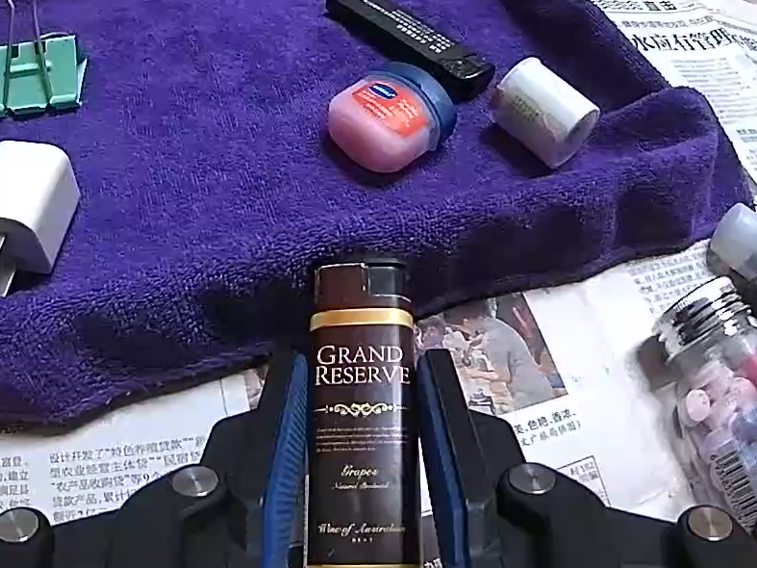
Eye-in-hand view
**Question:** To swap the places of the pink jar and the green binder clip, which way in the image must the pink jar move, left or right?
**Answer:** left

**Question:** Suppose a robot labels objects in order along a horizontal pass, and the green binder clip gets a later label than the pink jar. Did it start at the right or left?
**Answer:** right

